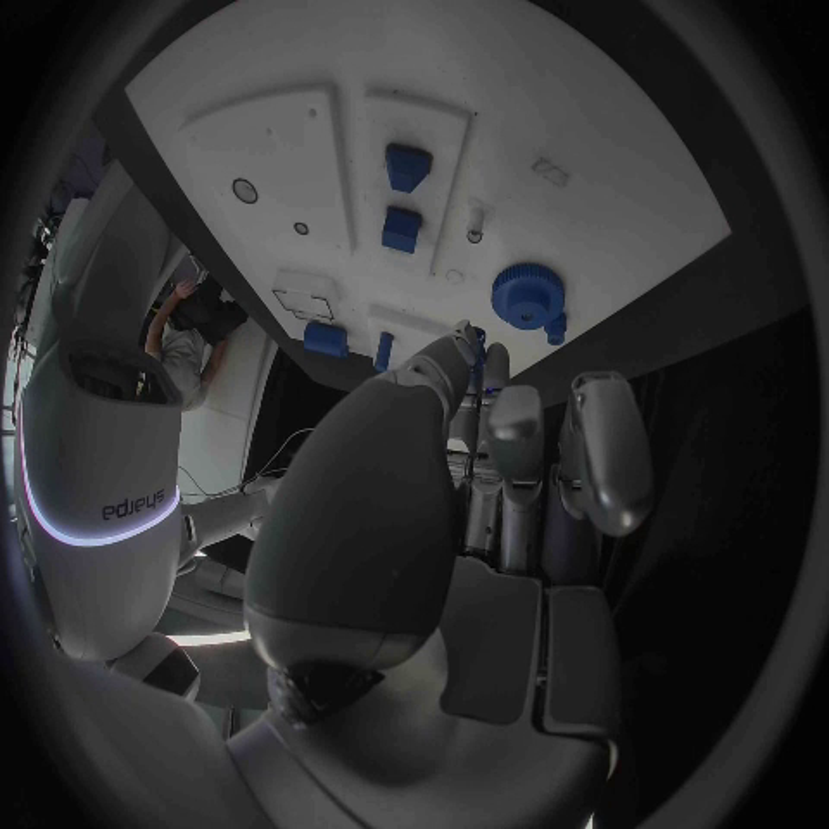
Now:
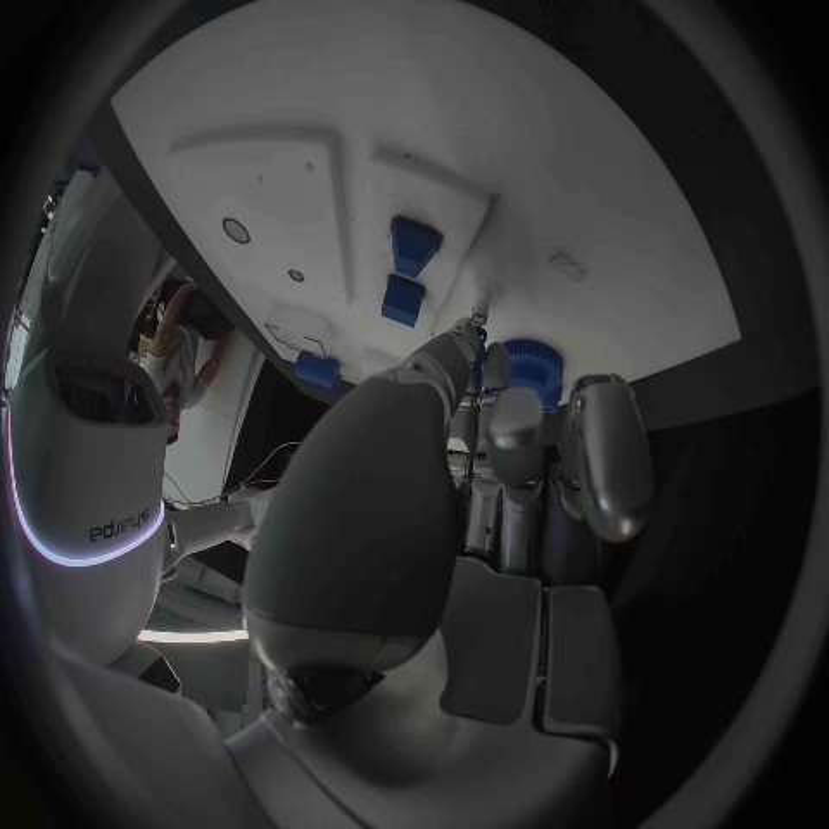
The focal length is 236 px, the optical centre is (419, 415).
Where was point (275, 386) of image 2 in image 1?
[285, 376]
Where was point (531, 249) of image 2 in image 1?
[514, 161]
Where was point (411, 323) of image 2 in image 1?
[410, 250]
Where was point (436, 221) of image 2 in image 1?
[425, 143]
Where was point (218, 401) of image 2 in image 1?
[230, 401]
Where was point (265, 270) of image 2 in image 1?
[271, 228]
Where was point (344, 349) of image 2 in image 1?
[350, 313]
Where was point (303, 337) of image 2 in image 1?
[310, 297]
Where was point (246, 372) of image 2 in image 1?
[256, 369]
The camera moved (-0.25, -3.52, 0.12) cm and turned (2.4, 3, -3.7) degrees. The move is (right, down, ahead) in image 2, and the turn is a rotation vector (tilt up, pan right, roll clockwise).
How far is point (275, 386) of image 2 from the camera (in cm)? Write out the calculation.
In image 1: (285, 376)
Lens distortion: too large to triangulate
Estimated depth ≈ 148.6 cm
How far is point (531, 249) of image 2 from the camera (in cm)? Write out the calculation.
In image 1: (514, 161)
Lens distortion: too large to triangulate
Estimated depth ≈ 9.6 cm
